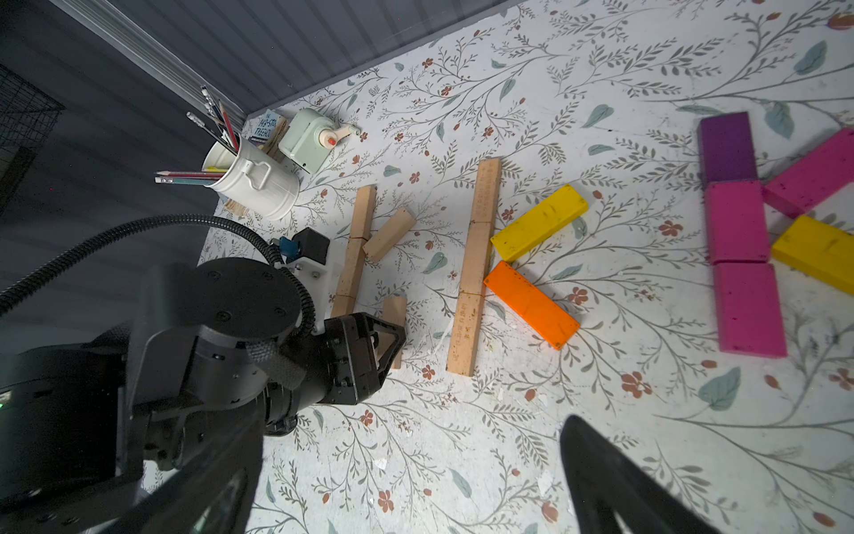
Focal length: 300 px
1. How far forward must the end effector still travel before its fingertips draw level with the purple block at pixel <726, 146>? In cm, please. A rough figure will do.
20cm
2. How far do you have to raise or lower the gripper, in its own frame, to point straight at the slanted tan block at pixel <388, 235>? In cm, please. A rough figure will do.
down by 6cm
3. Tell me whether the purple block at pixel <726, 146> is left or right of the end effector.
right
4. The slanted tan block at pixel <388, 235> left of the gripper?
yes
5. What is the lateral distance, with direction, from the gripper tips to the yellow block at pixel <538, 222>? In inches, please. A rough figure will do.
right by 5in
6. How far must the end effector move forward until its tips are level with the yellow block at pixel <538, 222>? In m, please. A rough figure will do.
0.22m
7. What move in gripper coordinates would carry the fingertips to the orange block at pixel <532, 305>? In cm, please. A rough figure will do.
right by 11cm, then down by 7cm, then forward by 17cm
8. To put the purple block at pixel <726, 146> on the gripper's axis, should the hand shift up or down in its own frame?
up
